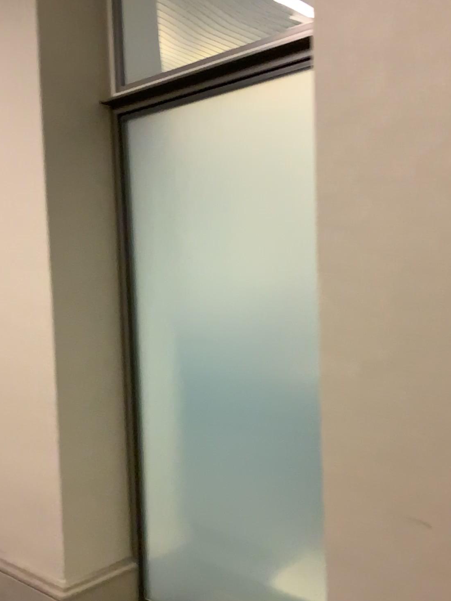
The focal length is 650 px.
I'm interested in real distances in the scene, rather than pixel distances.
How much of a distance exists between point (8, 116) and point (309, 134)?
1.26m

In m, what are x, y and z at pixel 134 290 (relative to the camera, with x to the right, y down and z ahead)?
(-0.38, -0.04, 2.75)

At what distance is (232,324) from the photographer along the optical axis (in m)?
2.36

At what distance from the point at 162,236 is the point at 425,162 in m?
1.31

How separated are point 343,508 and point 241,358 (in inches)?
31.0

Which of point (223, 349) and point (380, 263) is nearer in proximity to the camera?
point (380, 263)

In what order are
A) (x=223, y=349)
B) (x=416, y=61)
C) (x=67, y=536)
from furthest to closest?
(x=67, y=536), (x=223, y=349), (x=416, y=61)

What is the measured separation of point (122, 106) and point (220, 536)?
173 cm

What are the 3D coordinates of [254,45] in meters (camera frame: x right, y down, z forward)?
(0.10, -0.85, 2.18)

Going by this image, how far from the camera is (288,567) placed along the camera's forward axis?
224 cm

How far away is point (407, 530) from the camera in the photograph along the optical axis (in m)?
1.55

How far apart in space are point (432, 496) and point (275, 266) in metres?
0.96

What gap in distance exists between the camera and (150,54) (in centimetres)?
255

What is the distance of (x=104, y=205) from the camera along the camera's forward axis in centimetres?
271

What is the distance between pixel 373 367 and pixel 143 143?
1.48 meters

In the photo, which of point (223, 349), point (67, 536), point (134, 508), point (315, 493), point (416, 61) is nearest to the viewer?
point (416, 61)

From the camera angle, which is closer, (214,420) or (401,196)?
(401,196)

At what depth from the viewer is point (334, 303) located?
1.65 m

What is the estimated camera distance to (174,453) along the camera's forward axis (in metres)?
2.56

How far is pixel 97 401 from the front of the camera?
2712mm

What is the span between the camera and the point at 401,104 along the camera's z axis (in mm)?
1494

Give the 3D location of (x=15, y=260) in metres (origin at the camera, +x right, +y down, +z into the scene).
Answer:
(-0.84, -0.16, 2.63)

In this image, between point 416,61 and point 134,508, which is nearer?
point 416,61
